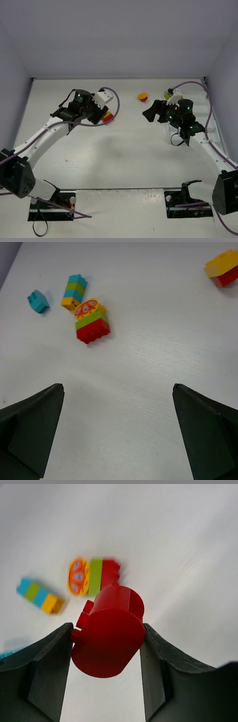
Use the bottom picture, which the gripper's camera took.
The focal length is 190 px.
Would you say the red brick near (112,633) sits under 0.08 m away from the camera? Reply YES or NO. NO
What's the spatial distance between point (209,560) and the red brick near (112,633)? Around 255 mm.
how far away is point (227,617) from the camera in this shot The depth is 298 mm.
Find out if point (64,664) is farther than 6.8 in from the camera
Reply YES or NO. NO
